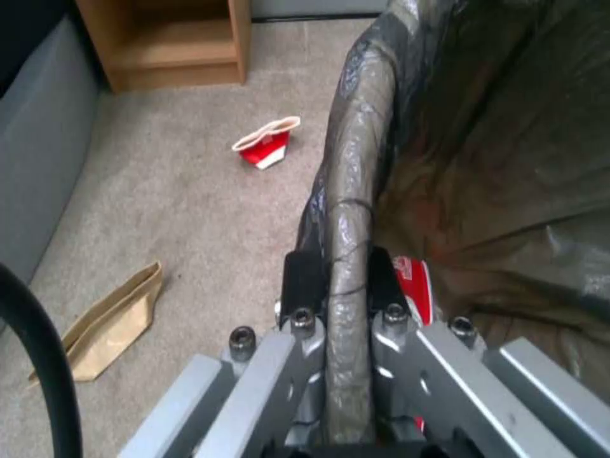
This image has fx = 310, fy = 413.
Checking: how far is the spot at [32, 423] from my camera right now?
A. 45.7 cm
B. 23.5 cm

A

